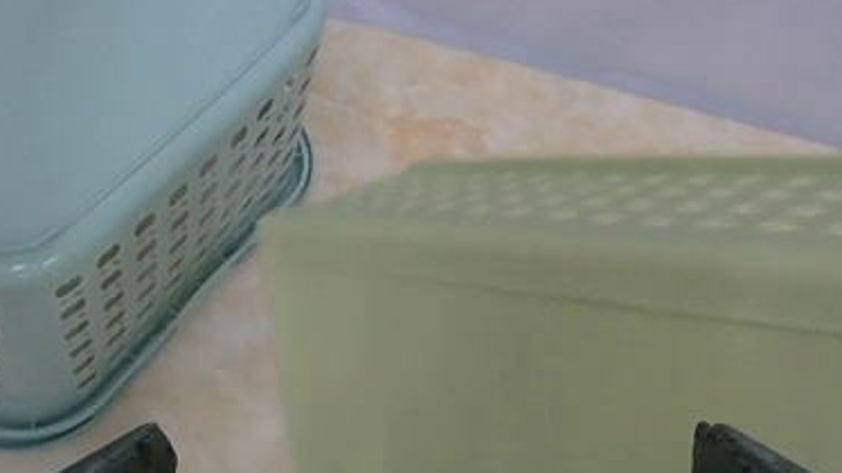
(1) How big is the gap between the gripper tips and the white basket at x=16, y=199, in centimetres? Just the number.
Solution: 27.4
